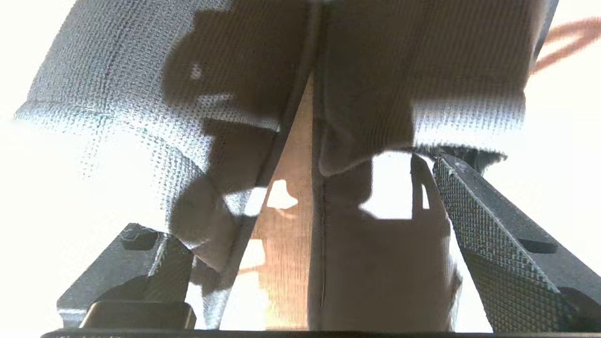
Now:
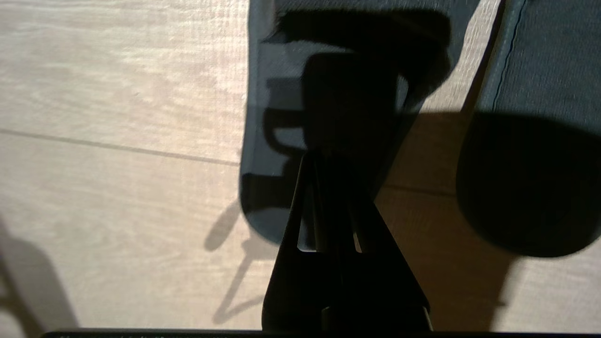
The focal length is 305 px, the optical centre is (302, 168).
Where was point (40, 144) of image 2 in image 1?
out of view
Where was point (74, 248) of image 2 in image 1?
out of view
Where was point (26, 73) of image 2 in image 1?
out of view
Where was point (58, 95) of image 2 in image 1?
out of view
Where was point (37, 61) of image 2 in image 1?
out of view
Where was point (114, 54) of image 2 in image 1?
out of view
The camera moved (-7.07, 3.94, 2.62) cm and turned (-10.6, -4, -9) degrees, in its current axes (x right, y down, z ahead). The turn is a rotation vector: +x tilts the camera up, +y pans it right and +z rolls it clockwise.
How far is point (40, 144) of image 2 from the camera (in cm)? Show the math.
In image 1: out of view, so can't triangulate
Estimated depth ≈ 18.4 cm
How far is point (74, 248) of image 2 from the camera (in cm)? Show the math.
In image 1: out of view, so can't triangulate
Estimated depth ≈ 21.5 cm
